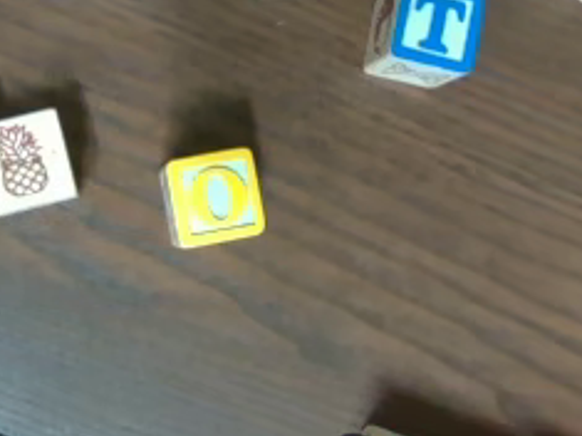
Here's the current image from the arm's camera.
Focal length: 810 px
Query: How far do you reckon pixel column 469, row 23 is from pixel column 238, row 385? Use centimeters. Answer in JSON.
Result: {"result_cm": 15.3}
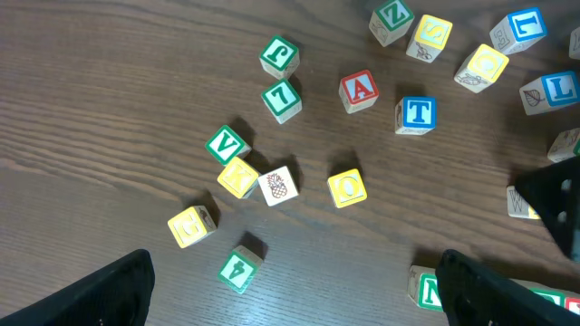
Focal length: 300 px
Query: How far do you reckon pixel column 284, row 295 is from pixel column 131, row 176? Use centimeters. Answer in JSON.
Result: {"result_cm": 20.8}
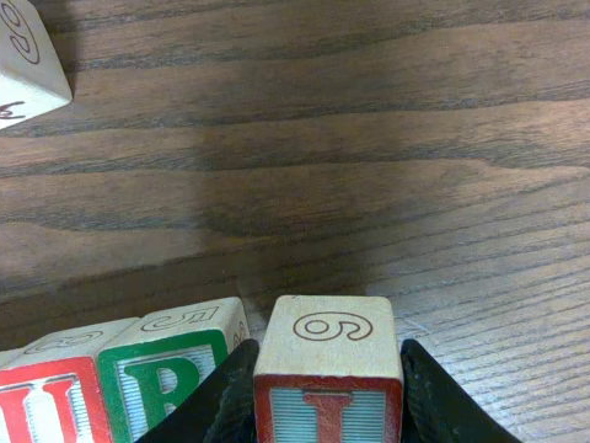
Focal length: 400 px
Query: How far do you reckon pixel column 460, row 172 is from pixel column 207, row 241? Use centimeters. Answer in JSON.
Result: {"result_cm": 8.0}
